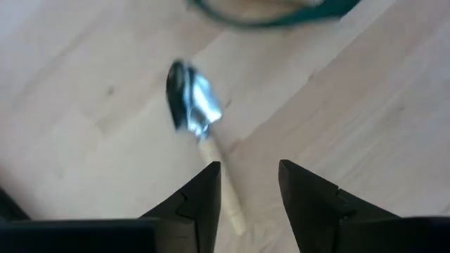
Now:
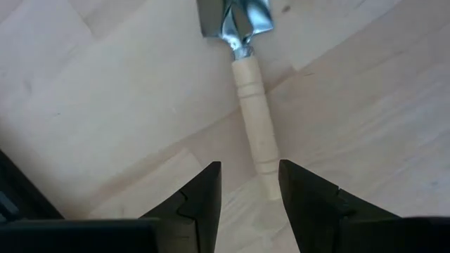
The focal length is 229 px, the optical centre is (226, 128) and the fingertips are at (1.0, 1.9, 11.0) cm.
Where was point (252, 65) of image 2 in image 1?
[211, 144]
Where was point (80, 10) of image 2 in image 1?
[94, 120]
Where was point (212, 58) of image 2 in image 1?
[182, 147]
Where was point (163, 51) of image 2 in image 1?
[150, 144]
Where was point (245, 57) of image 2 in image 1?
[206, 139]
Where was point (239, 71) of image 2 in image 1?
[202, 149]
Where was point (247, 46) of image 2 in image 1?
[206, 131]
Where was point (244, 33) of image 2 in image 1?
[203, 122]
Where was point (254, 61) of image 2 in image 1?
[213, 141]
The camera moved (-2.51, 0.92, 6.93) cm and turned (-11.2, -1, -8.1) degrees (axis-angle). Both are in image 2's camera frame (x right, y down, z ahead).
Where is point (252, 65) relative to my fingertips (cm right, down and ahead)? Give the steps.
In image 1: (211, 144)
Lens distortion: small
With the camera's turn undone = (211, 144) rotated by (11.2, 1, 8.1) degrees = (216, 97)
Disparity in x = 216 - 252 = -36 px
Pixels from centre = 216 - 226 = -10 px
Depth = (focal length * move right - pixels from centre * move ahead) / disparity = (229 * (-2.51) - (-10) * 6.93) / (-36) = (-574.79 - (-69.3)) / (-36) = -505.49 / (-36) = 14.0 cm
Right of the camera = (x - centre x) * depth / focal length = (252 - 226) * 14.0 / 229 = 1.6 cm
Down from the camera = (y - centre y) * depth / focal length = (65 - 128) * 14.0 / 229 = -3.9 cm
From the fingertips = (right, down, depth) - fingertips = (1.6, -3.9, 14.0) - (1.0, 1.9, 11.0) = (0.6, -5.8, 3.0) cm
Between the fingers? no
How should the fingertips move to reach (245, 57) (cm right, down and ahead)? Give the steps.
In image 1: (206, 139)
Lens distortion: small
With the camera's turn undone = (206, 139) rotated by (11.2, 1, 8.1) degrees = (212, 91)
Disparity in y = 91 - 57 = 34 px
Pixels from centre = 91 - 128 = -37 px
Depth = (focal length * move down - pixels from centre * move ahead) / disparity = (229 * 0.92 - (-37) * 6.93) / 34 = (210.68 - (-256.41)) / 34 = 467.09 / 34 = 13.7 cm
Right of the camera = (x - centre x) * depth / focal length = (245 - 226) * 13.7 / 229 = 1.1 cm
Down from the camera = (y - centre y) * depth / focal length = (57 - 128) * 13.7 / 229 = -4.2 cm
From the fingertips = (right, down, depth) - fingertips = (1.1, -4.2, 13.7) - (1.0, 1.9, 11.0) = (0.1, -6.1, 2.7) cm
Between the fingers? no
